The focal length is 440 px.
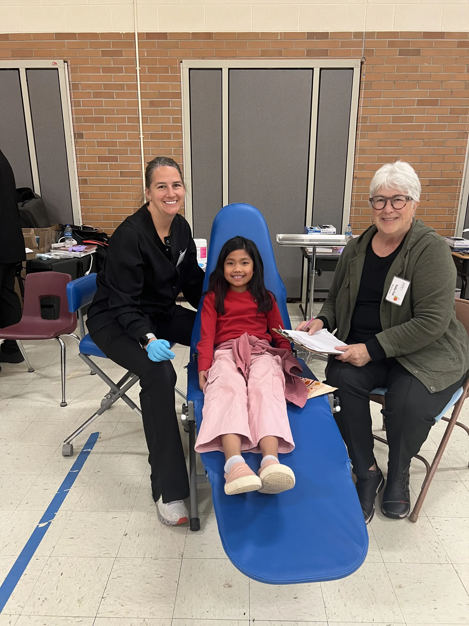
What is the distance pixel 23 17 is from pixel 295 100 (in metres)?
2.61

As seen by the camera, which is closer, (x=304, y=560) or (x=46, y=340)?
(x=304, y=560)

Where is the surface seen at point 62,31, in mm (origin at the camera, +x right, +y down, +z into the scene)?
(-1576, -2580, 4012)

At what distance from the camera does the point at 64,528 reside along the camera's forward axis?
1709 mm

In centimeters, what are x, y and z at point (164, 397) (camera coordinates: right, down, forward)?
(-28, 33, 172)

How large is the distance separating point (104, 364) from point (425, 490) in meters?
2.33

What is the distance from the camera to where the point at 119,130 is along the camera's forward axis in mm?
4238

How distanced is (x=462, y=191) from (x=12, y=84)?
450 cm

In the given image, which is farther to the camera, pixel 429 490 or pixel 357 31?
pixel 357 31

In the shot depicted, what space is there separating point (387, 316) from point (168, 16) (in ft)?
12.0

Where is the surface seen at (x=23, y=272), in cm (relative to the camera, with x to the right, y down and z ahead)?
(-180, -35, 372)

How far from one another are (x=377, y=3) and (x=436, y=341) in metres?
3.64

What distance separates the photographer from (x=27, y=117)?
427 centimetres

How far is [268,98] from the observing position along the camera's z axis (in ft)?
13.7

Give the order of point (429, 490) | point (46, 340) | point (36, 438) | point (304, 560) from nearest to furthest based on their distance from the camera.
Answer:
point (304, 560) < point (429, 490) < point (36, 438) < point (46, 340)

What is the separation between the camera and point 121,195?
4.42 m

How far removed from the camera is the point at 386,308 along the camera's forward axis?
179 centimetres

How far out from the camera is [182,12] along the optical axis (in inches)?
155

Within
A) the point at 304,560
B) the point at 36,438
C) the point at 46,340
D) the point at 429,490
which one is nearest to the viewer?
the point at 304,560

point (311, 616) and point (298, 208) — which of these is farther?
point (298, 208)

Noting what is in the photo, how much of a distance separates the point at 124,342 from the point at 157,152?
2.96m

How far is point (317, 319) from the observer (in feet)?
6.53

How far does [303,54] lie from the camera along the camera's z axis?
4.03 metres
